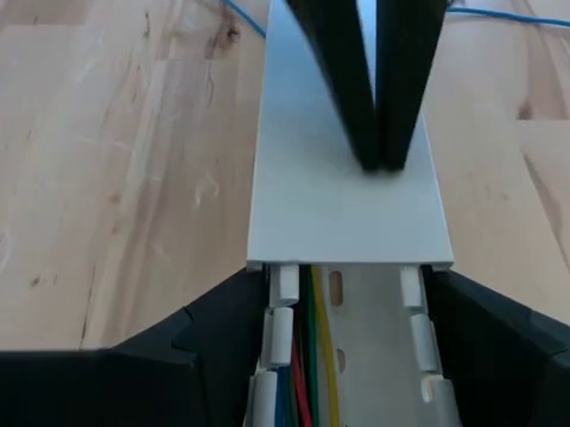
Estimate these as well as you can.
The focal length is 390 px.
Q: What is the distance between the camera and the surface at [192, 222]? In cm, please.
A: ~15cm.
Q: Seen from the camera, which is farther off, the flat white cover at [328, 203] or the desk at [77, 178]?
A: The desk.
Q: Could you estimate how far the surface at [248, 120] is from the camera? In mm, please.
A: ~183mm.
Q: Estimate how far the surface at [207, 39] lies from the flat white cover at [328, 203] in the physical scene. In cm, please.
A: ~15cm.
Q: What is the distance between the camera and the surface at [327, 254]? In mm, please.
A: ~99mm.
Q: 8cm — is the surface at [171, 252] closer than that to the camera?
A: Nope.
